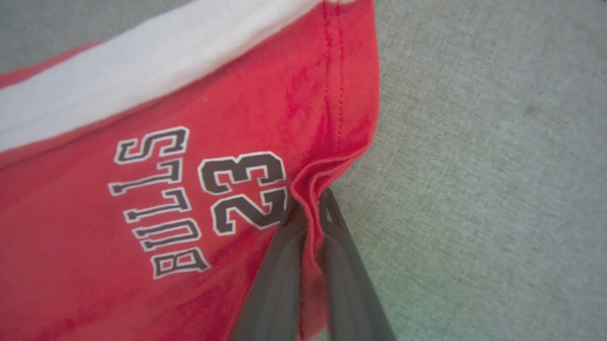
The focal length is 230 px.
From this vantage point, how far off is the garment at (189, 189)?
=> Approximately 3.6in.
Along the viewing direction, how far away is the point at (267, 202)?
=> 3.6in from the camera.
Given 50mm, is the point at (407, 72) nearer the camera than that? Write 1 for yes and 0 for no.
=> 0
